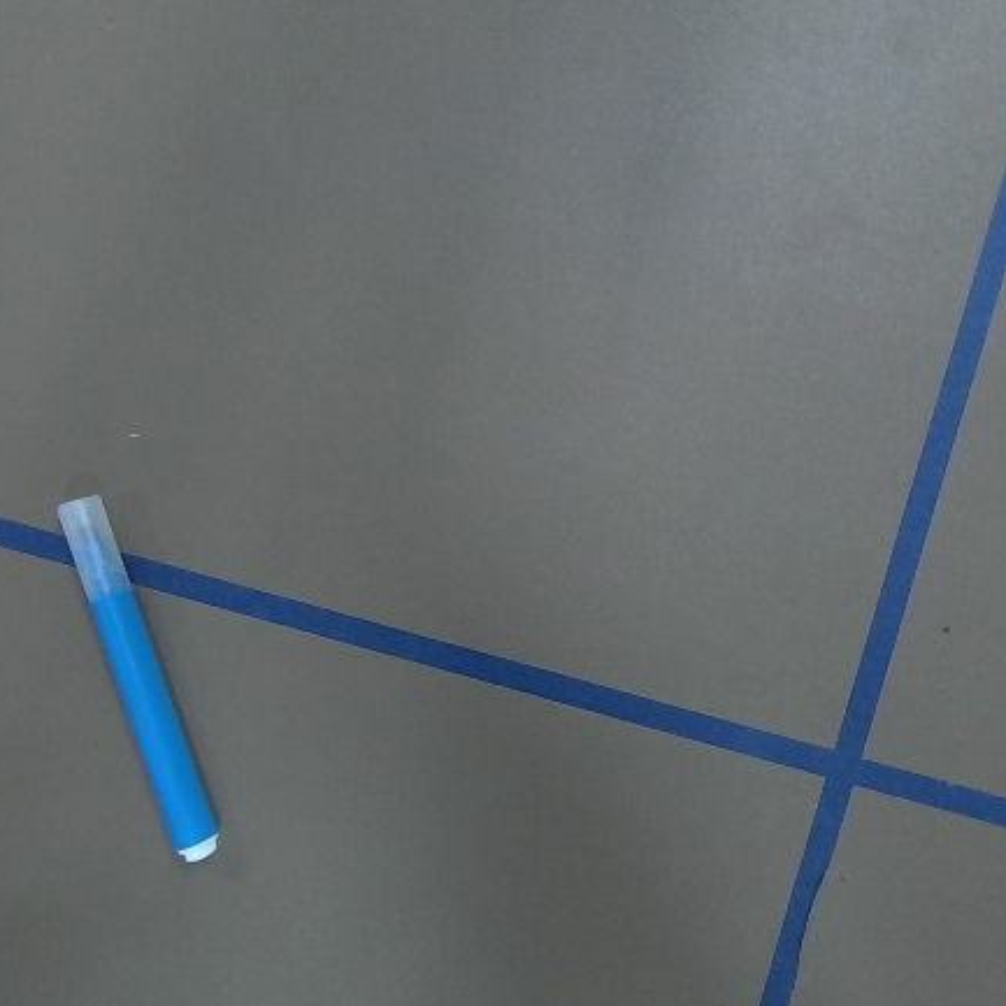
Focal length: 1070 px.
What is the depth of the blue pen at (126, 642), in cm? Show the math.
Real size ≈ 13.4 cm
Opposite edges: (75, 499), (203, 858)
Size in pixels = √((203 - 75)² + (858 - 499)²) = 381 px
Distance = focal length × real size / size in pixels = 1070 × 13.4 / 381 = 37.6 cm
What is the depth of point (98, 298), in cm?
38.5
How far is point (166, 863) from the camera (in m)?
0.388
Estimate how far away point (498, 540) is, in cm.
38.3
